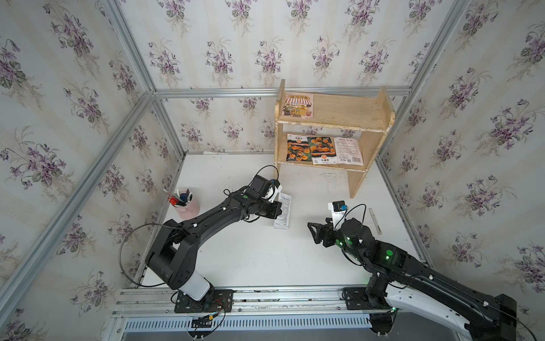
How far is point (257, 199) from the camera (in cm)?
67.1
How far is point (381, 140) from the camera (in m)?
0.74
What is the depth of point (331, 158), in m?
0.91
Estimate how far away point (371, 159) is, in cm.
81.9
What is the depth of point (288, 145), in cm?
95.9
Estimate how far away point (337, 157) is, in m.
0.91
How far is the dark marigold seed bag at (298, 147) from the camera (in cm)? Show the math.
Real size ≈ 11.4 cm
Opposite edges: (286, 147), (310, 147)
Size in pixels = 310 − 286 = 24 px
Focal length ≈ 210 px
Depth = focal length × real size ÷ size in pixels = 210 × 11.4 ÷ 24 = 99.8 cm
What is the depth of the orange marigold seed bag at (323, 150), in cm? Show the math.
Real size ≈ 11.5 cm
Opposite edges: (310, 150), (336, 150)
Size in pixels = 336 − 310 = 26 px
Depth = focal length × real size ÷ size in pixels = 210 × 11.5 ÷ 26 = 92.9 cm
